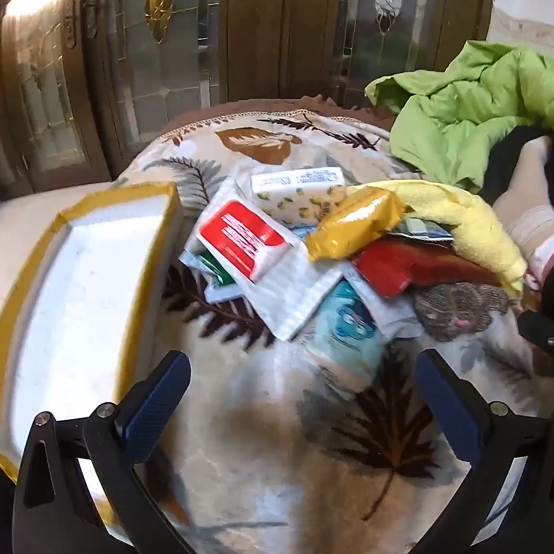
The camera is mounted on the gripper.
Determine the distance from the red-and-white tissue pack @ [243, 240] to the blue pack @ [348, 329].
[1] 0.154m [2] 0.244m [3] 0.061m [4] 0.097m
Answer:
[4] 0.097m
Which of these two is further from the camera: the lemon-print pack @ [297, 194], the leaf-patterned blanket @ [271, 424]?
[1] the lemon-print pack [2] the leaf-patterned blanket
Answer:
[1] the lemon-print pack
What's the grasp width for the mustard pouch @ [354, 227]?
[1] 0.020m [2] 0.036m [3] 0.011m [4] 0.065m
Answer:
[2] 0.036m
In the actual world, the lemon-print pack @ [297, 194] is how far from the leaf-patterned blanket @ [271, 424]?
[1] 0.165m [2] 0.325m [3] 0.042m [4] 0.083m
Answer:
[1] 0.165m
Range to the blue pack @ [348, 329]?
[1] 0.178m [2] 0.111m
Answer:
[1] 0.178m
